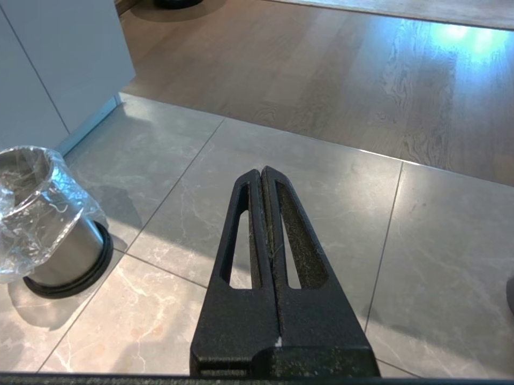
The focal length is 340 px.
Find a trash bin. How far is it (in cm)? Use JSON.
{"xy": [36, 237], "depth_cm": 64.0}
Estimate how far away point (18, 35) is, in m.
0.808
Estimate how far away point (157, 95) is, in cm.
129.1
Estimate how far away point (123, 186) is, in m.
1.016
